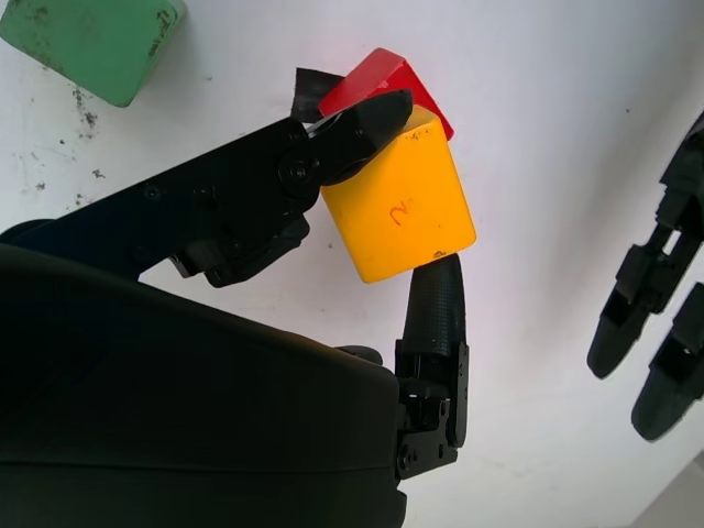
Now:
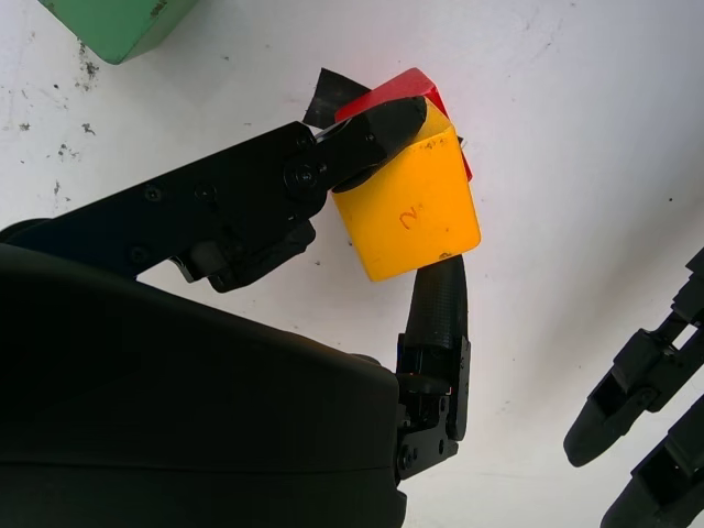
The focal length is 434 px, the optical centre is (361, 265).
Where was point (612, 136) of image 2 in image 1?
[565, 69]
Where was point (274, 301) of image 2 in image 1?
[298, 292]
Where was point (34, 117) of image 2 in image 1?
[47, 175]
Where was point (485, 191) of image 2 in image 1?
[465, 145]
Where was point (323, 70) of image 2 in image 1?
[299, 70]
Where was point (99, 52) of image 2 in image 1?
[109, 98]
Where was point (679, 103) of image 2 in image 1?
[617, 25]
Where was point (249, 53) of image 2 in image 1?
[229, 70]
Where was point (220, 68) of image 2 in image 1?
[206, 90]
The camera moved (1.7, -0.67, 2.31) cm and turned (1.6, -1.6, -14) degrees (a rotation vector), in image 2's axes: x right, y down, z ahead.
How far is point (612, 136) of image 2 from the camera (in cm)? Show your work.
Same point in image 1: (565, 69)
Lens distortion: small
Corrected for the turn = (565, 69) rotated by (-1.6, 1.6, 14) degrees = (618, 137)
Parallax in x = 618 - 612 = 6 px, too small to triangulate
Depth ≈ 24.8 cm
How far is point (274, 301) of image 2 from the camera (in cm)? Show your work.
Same point in image 1: (298, 292)
Lens distortion: small
Corrected for the turn = (298, 292) rotated by (-1.6, 1.6, 14) degrees = (304, 289)
Parallax in x = 304 - 274 = 30 px
Pixels from centre = 304 - 361 = -57 px
Depth = (focal length * move right - pixels from centre * move ahead) / parallax = (434 * 1.7 - (-57) * 2.31) / 30 = (737.8 - (-131.67)) / 30 = 869.47 / 30 = 29.0 cm
